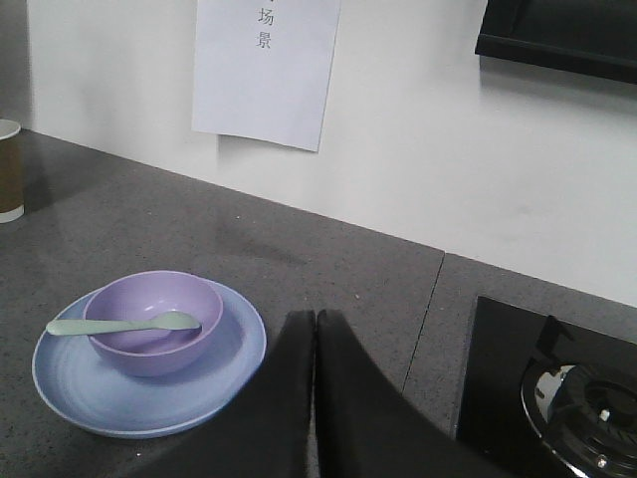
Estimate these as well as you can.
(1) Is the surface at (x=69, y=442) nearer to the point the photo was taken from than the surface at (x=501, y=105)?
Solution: Yes
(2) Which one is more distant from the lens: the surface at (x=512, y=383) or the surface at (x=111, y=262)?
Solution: I think the surface at (x=111, y=262).
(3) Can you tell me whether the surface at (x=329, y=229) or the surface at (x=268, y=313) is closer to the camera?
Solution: The closer one is the surface at (x=268, y=313).
